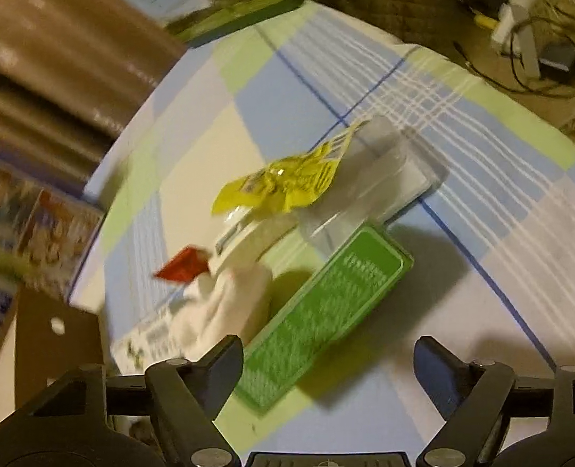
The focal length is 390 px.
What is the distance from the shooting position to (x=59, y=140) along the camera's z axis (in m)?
1.380

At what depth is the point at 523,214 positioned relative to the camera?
18.6 centimetres

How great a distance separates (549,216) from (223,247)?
0.231 meters

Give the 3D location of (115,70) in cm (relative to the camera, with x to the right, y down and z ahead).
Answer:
(-67.3, -62.6, 133.4)

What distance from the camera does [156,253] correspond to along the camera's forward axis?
16.66 inches

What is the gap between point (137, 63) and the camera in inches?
52.60

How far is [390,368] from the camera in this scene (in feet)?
0.674

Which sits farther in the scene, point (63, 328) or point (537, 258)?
point (63, 328)

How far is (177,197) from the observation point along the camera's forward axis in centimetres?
43.5

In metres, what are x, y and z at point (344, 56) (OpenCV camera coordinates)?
(0.050, -0.164, 0.338)

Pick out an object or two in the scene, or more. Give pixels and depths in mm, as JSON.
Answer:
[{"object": "green box", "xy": [323, 318], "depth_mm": 194}, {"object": "yellow wrapper", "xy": [284, 183], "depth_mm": 263}]

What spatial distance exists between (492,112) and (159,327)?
289 millimetres

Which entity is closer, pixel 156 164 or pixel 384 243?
pixel 384 243

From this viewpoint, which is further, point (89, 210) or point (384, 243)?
point (89, 210)

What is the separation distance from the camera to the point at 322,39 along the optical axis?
374 mm

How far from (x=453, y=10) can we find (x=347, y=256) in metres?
0.680

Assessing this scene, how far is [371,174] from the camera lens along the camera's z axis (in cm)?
26.4

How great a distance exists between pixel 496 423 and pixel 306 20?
44.9cm
